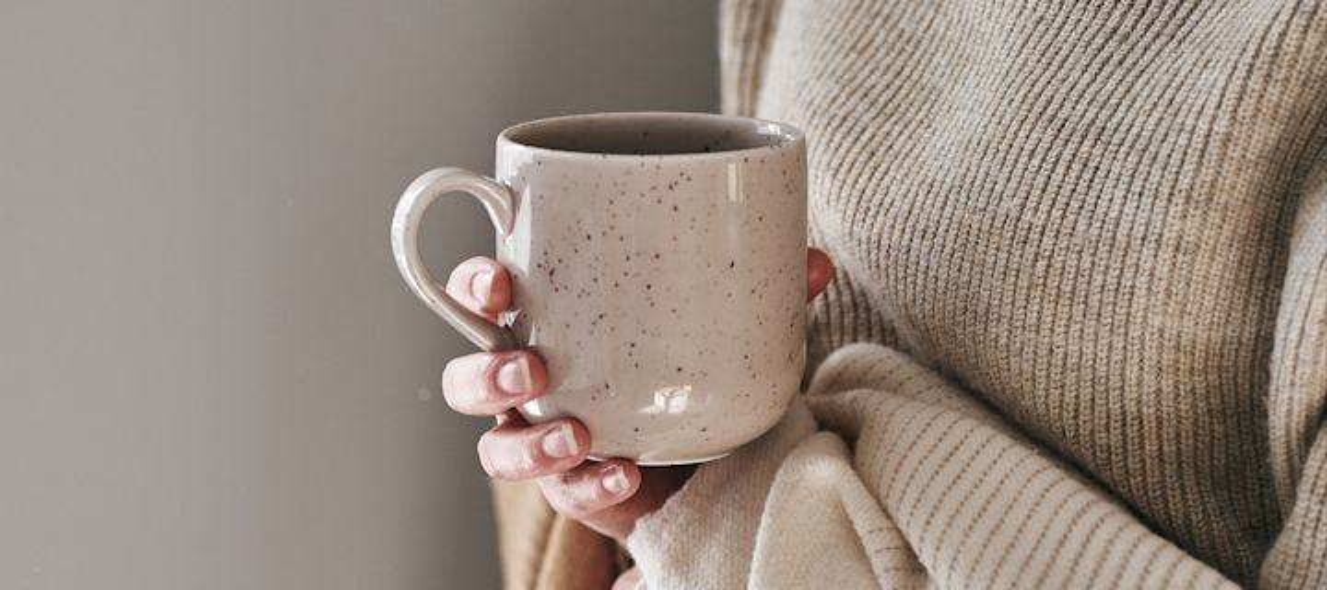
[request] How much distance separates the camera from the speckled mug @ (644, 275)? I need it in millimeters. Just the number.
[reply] 544
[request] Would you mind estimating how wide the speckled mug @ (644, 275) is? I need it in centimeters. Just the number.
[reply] 11.2
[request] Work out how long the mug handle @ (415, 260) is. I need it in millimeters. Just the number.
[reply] 50
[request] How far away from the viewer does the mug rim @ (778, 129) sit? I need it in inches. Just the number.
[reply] 23.3
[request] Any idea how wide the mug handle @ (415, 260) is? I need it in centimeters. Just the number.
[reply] 3.3
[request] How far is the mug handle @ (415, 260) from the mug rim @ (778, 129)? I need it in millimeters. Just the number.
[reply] 112
